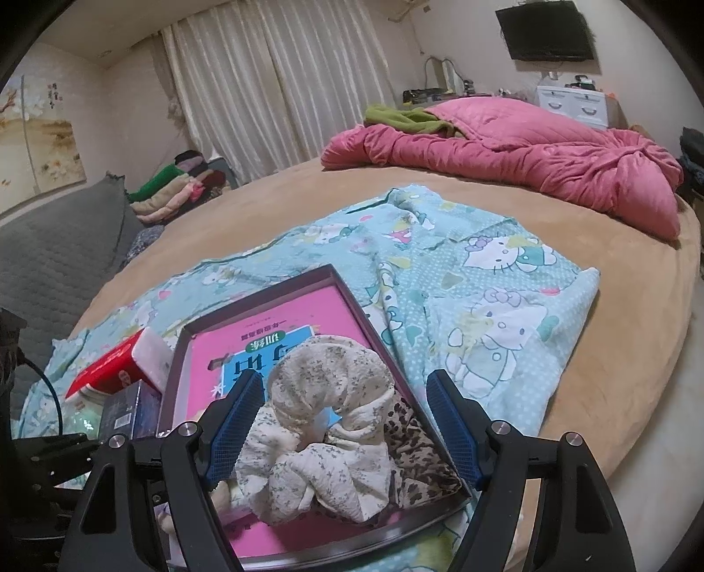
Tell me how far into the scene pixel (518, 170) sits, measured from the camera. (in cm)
44.6 cm

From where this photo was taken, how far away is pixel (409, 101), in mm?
2430 mm

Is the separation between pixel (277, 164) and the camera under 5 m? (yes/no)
Yes

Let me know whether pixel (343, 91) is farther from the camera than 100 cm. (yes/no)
Yes

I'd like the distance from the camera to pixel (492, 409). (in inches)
6.2 in

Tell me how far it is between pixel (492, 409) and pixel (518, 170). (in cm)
53.0 cm

